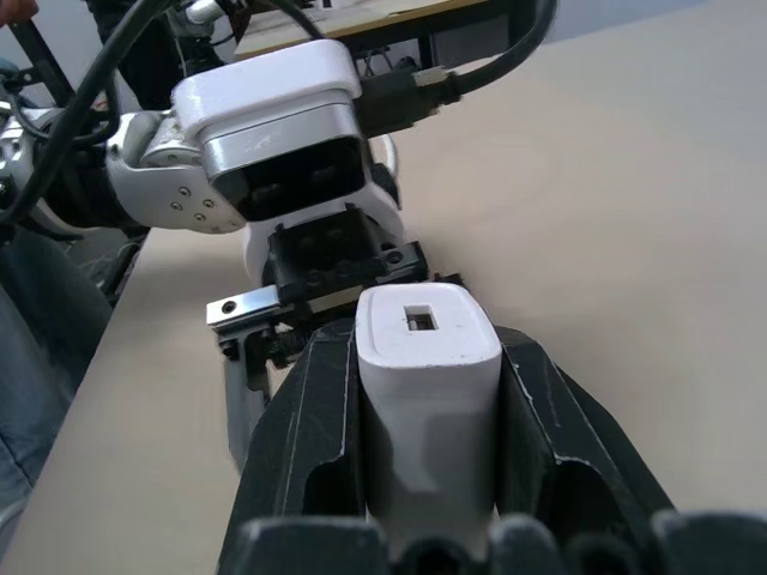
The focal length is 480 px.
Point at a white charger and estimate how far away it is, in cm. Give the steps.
Pixel: (427, 340)
Opposite edges: (366, 422), (494, 420)
Size in pixels = √((494 - 366)² + (422 - 420)²) = 128 px
Physical size ≈ 1.9 cm
Distance from the camera = focal length × physical size / size in pixels = 480 × 1.9 / 128 = 7.1 cm
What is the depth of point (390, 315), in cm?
8.0
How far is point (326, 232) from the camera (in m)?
0.157
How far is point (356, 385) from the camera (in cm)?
6.9
